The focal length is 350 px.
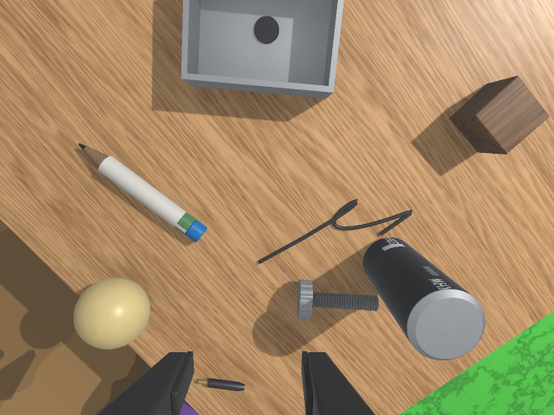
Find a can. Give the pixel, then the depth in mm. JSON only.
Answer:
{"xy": [424, 300], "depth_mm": 230}

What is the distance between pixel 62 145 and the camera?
0.34 meters

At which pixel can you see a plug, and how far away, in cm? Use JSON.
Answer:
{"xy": [222, 384], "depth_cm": 38.1}

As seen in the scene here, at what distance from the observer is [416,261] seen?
0.927ft

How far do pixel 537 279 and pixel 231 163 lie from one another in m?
0.34

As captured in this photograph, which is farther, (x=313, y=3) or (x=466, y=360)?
(x=466, y=360)

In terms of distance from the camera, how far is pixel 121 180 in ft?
1.07

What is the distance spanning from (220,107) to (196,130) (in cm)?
3.2

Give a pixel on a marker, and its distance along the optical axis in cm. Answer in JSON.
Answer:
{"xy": [146, 193], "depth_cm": 33.0}

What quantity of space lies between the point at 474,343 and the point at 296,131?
0.23m

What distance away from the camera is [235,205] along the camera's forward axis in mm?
351

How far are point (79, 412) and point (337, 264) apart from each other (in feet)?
1.69

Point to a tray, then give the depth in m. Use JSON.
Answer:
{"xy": [243, 55], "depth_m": 0.322}

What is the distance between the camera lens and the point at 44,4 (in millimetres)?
316

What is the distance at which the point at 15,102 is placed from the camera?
13.08 inches

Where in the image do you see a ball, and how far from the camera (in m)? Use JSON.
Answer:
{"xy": [112, 313], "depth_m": 0.307}

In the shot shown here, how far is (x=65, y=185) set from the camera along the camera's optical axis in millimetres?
347

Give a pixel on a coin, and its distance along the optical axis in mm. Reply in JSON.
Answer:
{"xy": [266, 30], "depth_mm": 316}

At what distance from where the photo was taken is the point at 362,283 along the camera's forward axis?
36.7 centimetres

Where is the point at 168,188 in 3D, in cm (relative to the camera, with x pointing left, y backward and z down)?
(10.8, -34.8, -1.9)

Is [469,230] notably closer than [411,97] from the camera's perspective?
No

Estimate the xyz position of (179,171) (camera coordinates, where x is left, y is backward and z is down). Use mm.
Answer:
(96, -345, -35)
